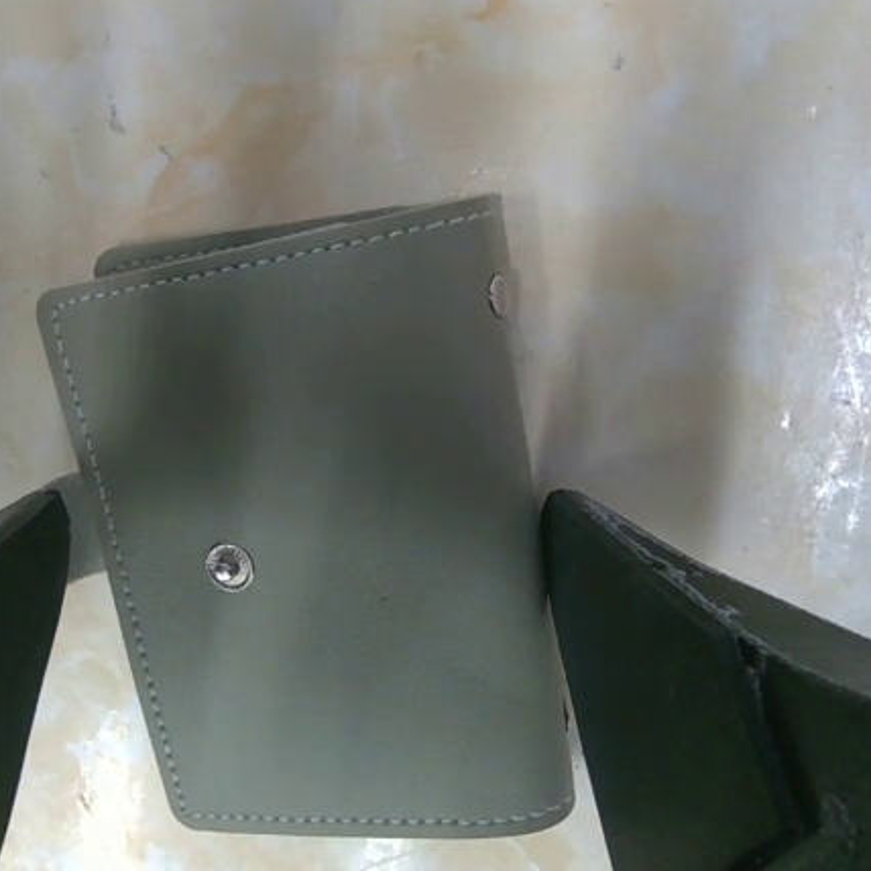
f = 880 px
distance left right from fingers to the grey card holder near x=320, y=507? Approximately 0.3 cm right.
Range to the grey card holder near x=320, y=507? It's roughly 14.4 cm from the lens.
